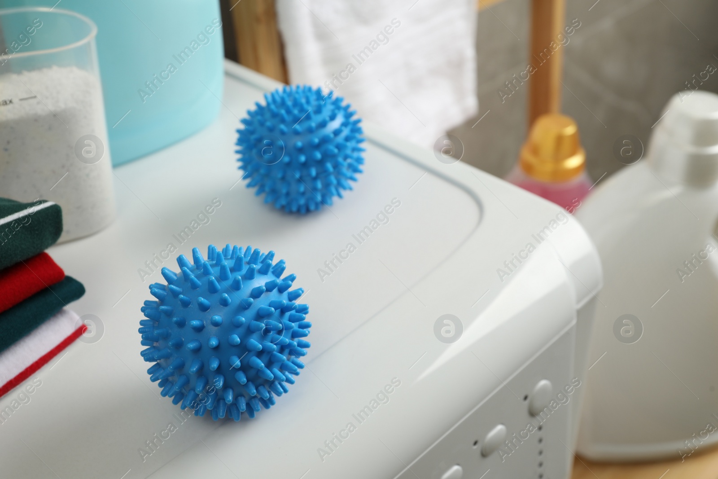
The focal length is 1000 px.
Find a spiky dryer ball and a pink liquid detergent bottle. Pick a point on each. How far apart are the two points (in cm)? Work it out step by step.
Spiky dryer ball: at (225, 331), depth ≈ 39.5 cm
Pink liquid detergent bottle: at (553, 162), depth ≈ 75.1 cm
Offset in the image plane ≈ 22.1 cm
Depth offset = 75.1 - 39.5 = 35.6 cm
Straight-line distance = √(offset in the image plane² + depth offset²) = √(22.1² + 35.6²) = 41.9 cm
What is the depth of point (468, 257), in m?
0.455
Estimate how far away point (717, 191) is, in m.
0.597
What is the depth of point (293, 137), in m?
0.469
